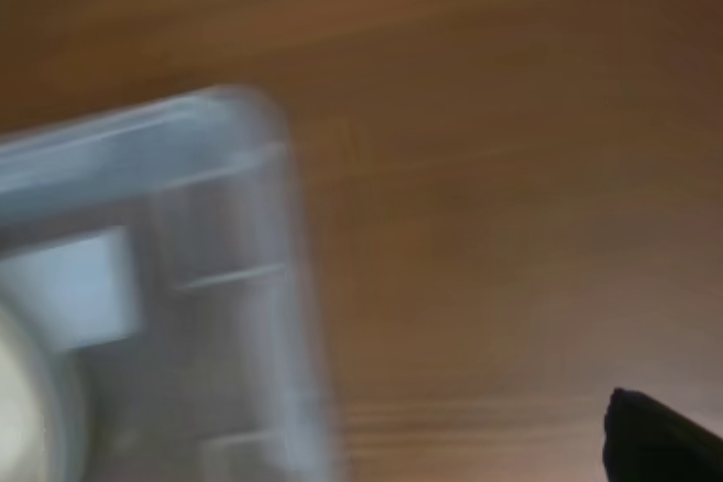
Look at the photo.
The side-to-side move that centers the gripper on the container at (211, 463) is 46 millimeters to the left.
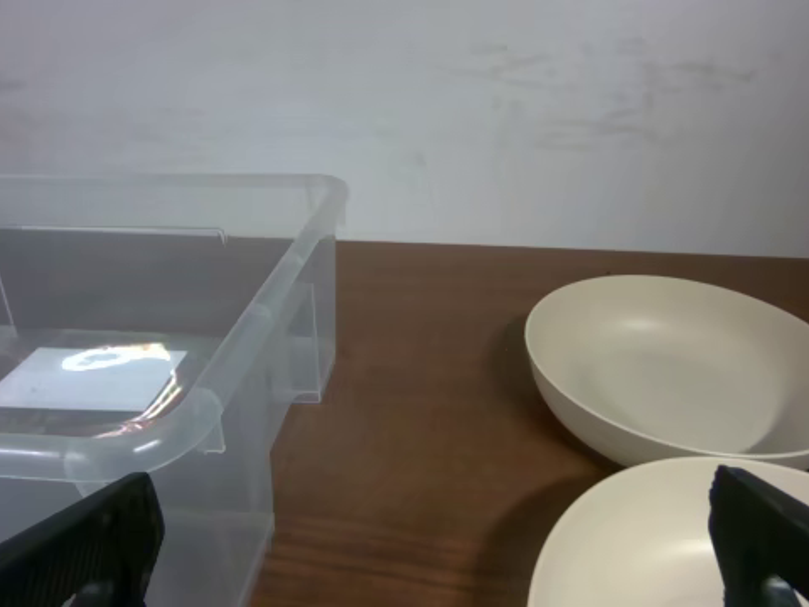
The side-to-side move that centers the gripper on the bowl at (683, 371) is 194 millimeters to the right.
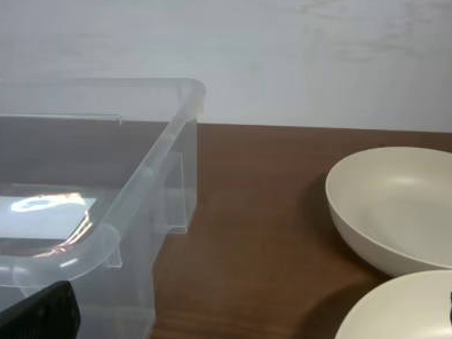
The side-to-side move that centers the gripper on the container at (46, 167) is 253 millimeters to the left.
